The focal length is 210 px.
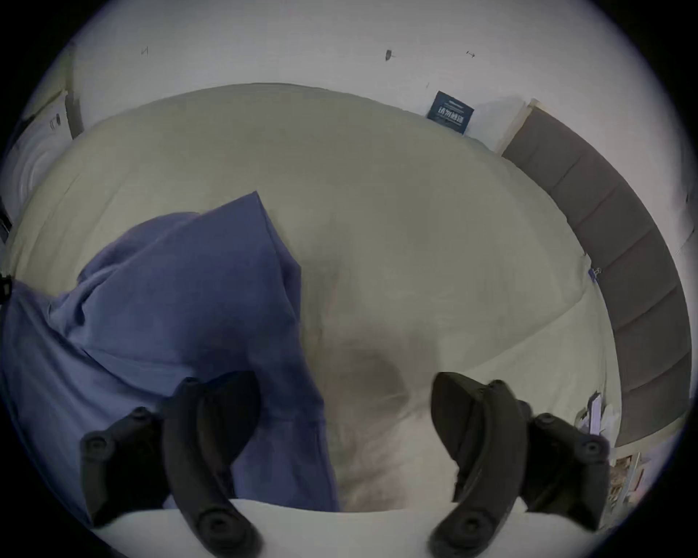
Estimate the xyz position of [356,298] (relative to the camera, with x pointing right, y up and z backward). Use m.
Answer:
(0.004, -0.012, -0.128)

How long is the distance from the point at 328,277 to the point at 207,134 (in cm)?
27.6

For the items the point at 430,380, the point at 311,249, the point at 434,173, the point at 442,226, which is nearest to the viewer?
the point at 430,380

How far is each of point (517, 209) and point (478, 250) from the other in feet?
0.742

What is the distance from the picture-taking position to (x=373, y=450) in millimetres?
88

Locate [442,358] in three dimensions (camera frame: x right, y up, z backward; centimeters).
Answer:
(6.2, -5.2, -12.2)

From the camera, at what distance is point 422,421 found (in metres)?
0.100

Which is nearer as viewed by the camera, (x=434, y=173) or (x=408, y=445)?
(x=408, y=445)

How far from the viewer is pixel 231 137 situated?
195 mm

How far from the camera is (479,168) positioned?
0.343m

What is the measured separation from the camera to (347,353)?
11.2 cm

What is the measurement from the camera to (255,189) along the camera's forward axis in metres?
0.154

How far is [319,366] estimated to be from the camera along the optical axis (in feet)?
0.338

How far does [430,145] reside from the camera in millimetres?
324

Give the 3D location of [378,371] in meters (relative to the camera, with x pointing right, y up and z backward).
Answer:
(0.017, -0.053, -0.110)

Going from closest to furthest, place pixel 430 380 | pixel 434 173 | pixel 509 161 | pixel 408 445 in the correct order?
pixel 408 445
pixel 430 380
pixel 434 173
pixel 509 161

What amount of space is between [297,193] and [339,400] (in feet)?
0.514

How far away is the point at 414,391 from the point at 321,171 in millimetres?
201

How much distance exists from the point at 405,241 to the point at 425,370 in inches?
3.96

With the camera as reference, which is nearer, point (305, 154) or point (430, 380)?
point (430, 380)

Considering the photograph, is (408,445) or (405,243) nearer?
(408,445)

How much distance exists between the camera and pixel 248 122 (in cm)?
22.6

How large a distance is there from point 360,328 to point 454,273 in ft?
0.322
